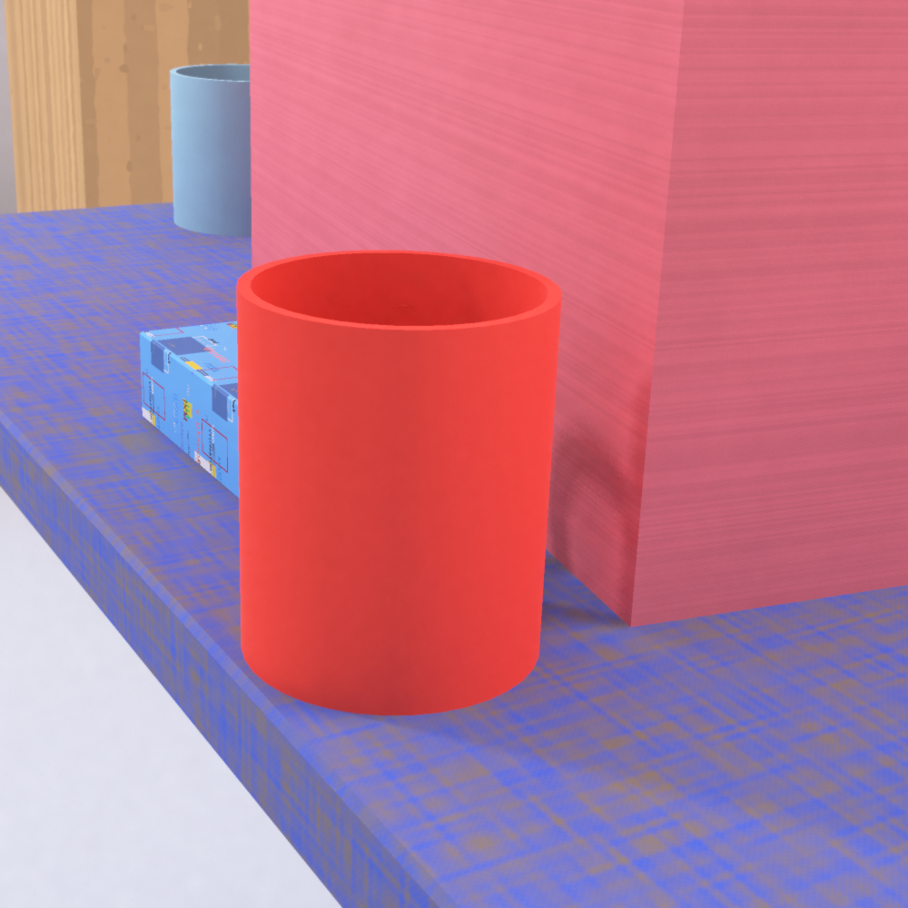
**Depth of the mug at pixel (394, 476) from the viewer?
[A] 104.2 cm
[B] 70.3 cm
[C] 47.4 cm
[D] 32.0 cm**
D

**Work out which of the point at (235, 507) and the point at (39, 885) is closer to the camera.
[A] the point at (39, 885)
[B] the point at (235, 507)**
B

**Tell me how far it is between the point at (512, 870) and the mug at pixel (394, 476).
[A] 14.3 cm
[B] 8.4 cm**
B

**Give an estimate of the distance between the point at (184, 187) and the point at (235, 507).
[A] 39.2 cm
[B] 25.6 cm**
A

